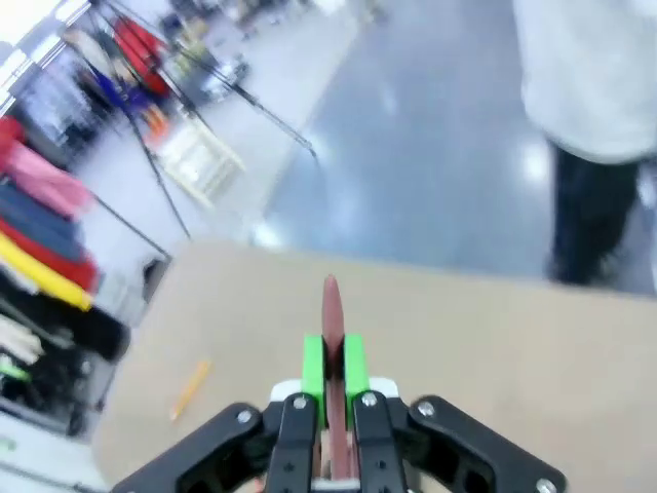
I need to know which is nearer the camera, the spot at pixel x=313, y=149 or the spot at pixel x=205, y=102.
spot at pixel x=313, y=149
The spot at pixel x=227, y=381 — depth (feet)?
1.9
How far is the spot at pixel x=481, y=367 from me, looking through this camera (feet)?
1.4
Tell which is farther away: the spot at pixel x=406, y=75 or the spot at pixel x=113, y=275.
spot at pixel x=113, y=275
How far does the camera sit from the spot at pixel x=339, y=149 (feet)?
7.5
